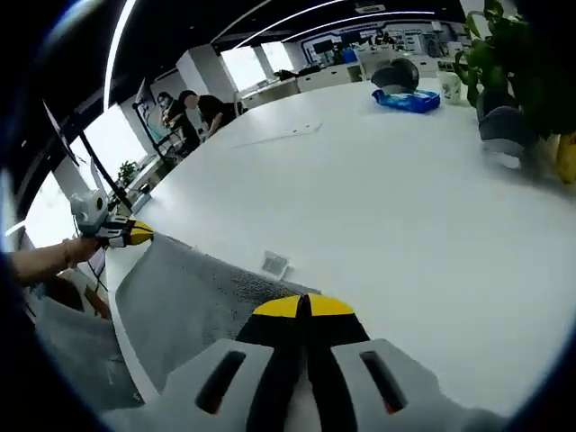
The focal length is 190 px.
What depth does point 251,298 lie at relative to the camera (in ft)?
0.498

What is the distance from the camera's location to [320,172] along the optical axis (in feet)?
0.875

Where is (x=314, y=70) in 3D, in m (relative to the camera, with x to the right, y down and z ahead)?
(0.236, -2.071, 2.260)

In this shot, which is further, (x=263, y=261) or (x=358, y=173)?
(x=358, y=173)

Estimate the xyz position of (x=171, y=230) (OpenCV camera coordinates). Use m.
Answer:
(-0.255, 0.042, 0.318)

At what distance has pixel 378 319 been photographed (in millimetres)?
111

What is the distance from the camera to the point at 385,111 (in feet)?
1.194

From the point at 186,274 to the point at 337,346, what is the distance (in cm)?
22.0

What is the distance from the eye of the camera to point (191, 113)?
344.2cm

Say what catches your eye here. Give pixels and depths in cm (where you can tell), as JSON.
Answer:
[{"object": "blue packet", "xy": [407, 98], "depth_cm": 31.7}, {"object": "small white label", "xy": [274, 264], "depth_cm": 18.0}, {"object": "plant", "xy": [527, 64]}, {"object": "tabletop", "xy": [387, 189], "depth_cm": 19.7}]

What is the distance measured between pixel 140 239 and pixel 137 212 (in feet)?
1.551

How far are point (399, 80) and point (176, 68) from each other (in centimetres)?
542.1

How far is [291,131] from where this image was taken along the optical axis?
442 mm

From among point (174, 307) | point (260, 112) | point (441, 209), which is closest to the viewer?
point (441, 209)

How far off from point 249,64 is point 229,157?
230.52 inches

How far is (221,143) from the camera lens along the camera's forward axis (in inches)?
26.10

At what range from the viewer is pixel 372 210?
0.185m

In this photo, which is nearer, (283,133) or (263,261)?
(263,261)
